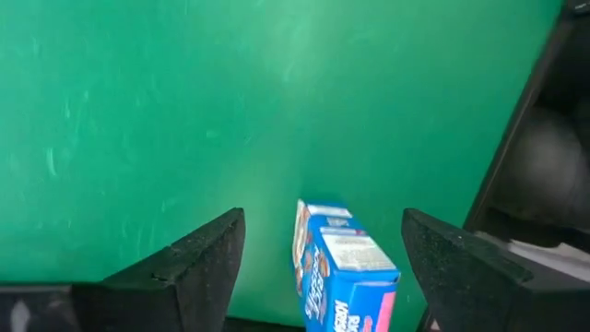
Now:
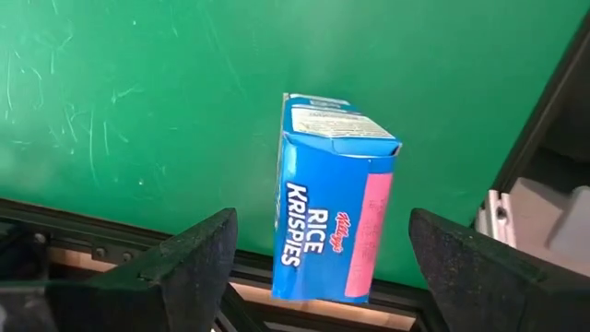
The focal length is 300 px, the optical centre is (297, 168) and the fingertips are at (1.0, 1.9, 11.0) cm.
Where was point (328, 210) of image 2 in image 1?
[360, 316]
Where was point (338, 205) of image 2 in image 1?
[366, 312]
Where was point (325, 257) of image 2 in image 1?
out of view
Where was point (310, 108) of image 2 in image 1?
[332, 232]
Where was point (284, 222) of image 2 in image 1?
[331, 322]
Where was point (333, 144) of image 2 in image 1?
[362, 277]
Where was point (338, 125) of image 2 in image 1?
[359, 256]
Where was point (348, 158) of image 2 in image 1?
[375, 286]
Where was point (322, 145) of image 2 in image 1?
[356, 278]
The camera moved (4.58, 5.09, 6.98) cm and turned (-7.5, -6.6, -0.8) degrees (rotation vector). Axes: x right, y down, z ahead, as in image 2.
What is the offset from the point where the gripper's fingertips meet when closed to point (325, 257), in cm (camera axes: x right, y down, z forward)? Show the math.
In image 1: out of view, so can't triangulate
Depth ≈ 10.7 cm
Right of the camera = (x - centre x) × depth / focal length = (325 - 297) × 10.7 / 300 = 1.0 cm
Down from the camera = (y - centre y) × depth / focal length = (257 - 168) × 10.7 / 300 = 3.2 cm
Offset = (right, down, depth) - fingertips = (1.0, 3.2, 10.7) - (1.0, 1.9, 11.0) = (0.0, 1.3, -0.3) cm
Is that point where the fingertips would close? maybe
